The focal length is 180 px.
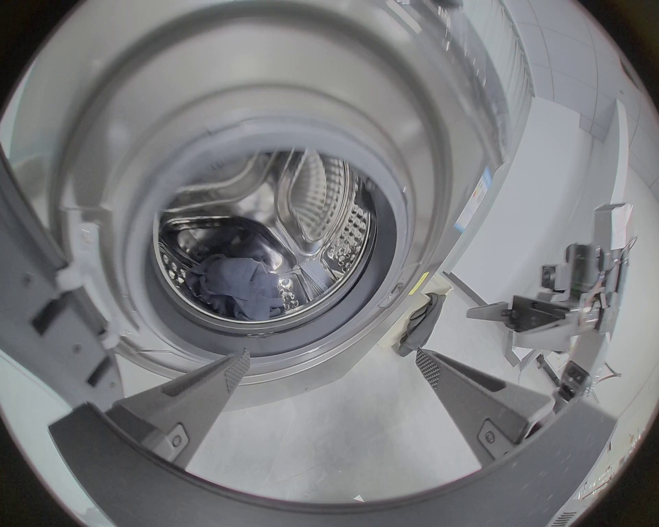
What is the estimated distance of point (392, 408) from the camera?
52.8 cm

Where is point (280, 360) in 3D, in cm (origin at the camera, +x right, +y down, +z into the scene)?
(-8.1, 16.2, 26.9)

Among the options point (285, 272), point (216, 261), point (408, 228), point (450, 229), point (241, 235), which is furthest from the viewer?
point (285, 272)

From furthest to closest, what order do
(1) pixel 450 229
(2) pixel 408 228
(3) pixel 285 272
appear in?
(3) pixel 285 272
(1) pixel 450 229
(2) pixel 408 228

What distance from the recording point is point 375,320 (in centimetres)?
33.7

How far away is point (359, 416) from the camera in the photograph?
47.5cm

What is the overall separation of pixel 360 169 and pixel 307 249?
1.374 feet

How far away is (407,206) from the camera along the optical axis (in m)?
0.18

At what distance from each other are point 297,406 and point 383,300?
1.453 feet

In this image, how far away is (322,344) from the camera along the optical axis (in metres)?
0.30

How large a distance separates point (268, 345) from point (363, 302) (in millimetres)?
174

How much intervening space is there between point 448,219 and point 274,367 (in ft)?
1.24

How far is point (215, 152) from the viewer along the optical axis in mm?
82

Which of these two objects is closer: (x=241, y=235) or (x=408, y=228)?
(x=408, y=228)

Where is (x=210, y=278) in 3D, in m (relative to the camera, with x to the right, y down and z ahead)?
(-0.217, 0.029, 0.289)

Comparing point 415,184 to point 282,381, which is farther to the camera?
point 282,381

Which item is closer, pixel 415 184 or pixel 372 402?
pixel 415 184

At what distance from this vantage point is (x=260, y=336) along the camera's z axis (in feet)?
0.93

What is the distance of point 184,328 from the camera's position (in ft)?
0.57

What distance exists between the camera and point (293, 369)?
1.042 feet

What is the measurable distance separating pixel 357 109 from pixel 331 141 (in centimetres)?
3.5

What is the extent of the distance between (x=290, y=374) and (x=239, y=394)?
0.415 feet

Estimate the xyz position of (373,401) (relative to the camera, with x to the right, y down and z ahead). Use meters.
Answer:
(0.161, 0.501, 0.537)
